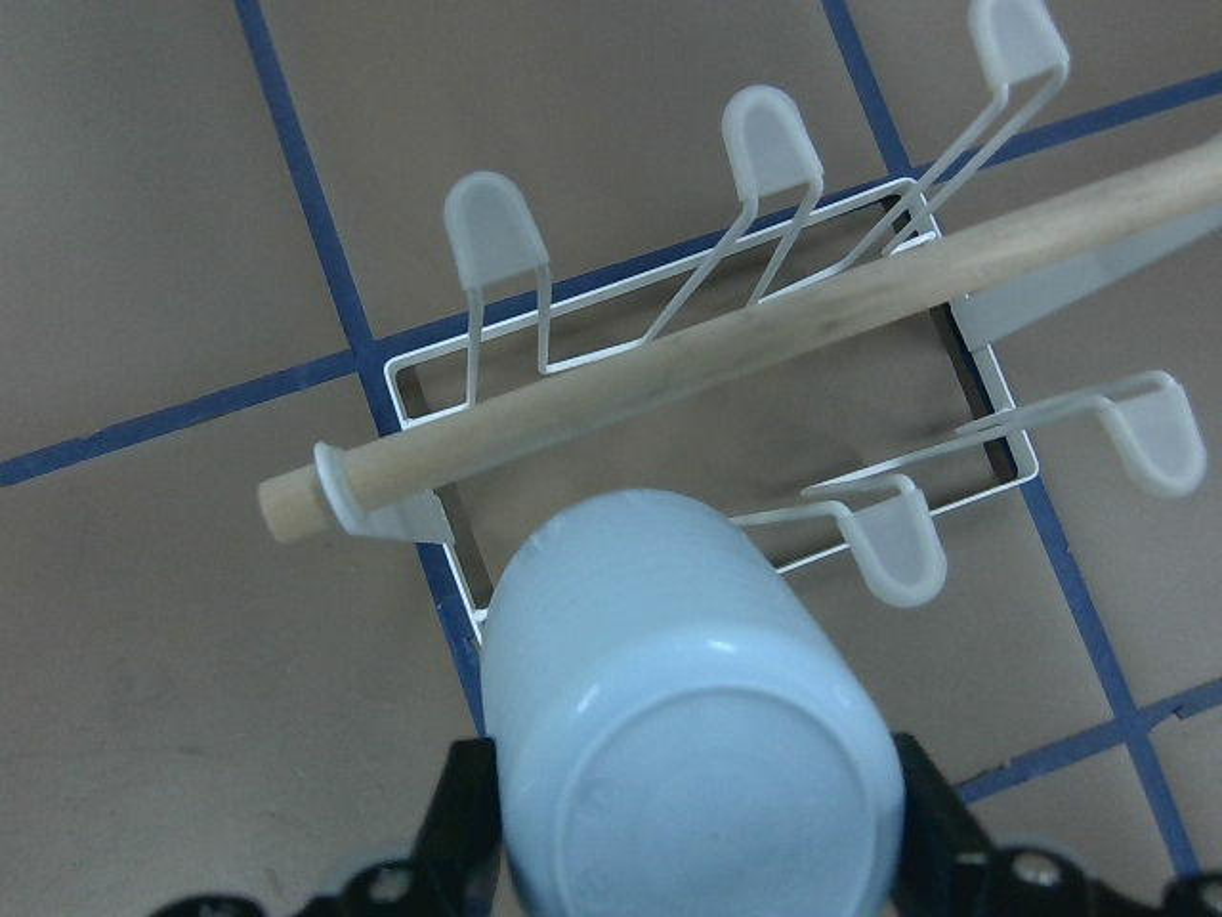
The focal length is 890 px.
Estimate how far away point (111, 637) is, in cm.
33.6
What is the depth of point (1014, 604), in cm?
35.2
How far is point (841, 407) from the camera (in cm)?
35.8
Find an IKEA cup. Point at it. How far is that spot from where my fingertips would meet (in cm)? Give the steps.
Where the fingertips would meet: at (680, 778), depth ≈ 16.0 cm
IKEA cup: at (688, 725), depth ≈ 12.9 cm
Forward = object depth − fingertip depth = 12.9 − 16.0 = -3.1 cm
Right of the fingertips ≈ -0.1 cm
Down from the fingertips ≈ -1.9 cm
Distance = √(forward² + right² + down²) = √((-3.1)² + (-0.1)² + (-1.9)²) = 3.6 cm
